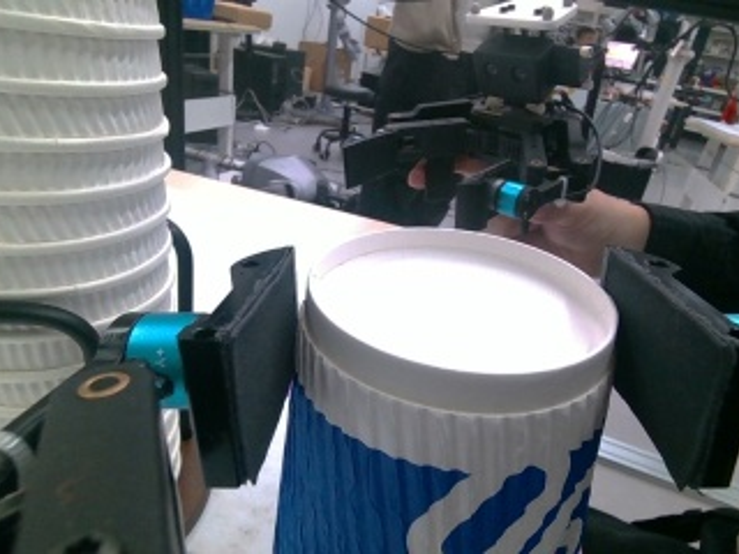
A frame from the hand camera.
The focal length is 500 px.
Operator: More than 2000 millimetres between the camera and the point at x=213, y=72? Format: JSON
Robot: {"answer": true}
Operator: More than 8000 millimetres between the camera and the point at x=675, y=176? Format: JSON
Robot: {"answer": false}
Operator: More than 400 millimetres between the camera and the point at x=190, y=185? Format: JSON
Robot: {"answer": true}
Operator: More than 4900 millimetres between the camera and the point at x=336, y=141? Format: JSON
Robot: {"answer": false}
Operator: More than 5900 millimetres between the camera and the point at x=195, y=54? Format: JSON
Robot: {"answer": false}
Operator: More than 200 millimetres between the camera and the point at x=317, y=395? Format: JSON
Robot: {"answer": false}
